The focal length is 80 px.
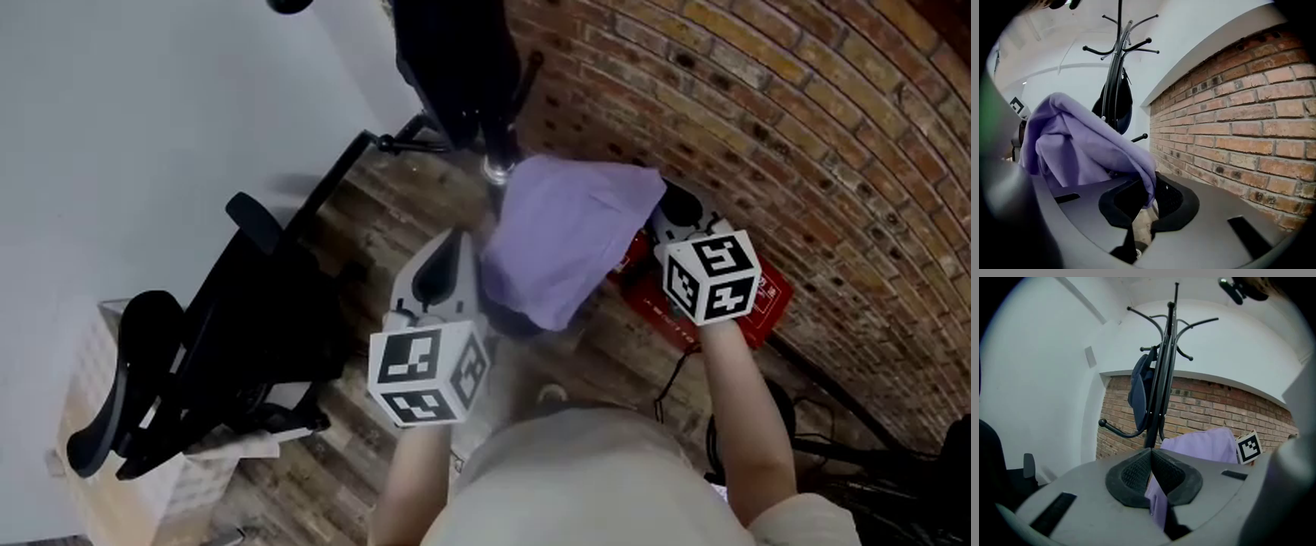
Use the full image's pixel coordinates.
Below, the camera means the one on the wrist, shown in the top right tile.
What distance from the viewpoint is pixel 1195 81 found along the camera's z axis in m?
0.375

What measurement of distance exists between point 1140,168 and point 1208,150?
0.373 meters

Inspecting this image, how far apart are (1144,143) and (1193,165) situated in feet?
2.399

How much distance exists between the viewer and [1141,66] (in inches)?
39.27

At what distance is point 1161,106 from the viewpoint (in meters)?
0.759

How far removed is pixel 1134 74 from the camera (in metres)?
1.080

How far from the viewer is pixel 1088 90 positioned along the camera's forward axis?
0.882 m

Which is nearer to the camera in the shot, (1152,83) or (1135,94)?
(1152,83)

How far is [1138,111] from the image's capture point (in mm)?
1030

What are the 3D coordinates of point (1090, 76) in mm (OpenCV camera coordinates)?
(-896, -854, 875)

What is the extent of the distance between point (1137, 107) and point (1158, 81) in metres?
0.564

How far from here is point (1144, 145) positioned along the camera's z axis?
1.047 meters

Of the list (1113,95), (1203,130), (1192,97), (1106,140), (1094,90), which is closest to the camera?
(1106,140)

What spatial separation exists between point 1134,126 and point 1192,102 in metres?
0.765

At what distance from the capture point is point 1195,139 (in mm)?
396

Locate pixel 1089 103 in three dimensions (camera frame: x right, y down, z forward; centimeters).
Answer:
(-84.1, -42.1, 90.5)

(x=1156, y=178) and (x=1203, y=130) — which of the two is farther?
(x=1203, y=130)
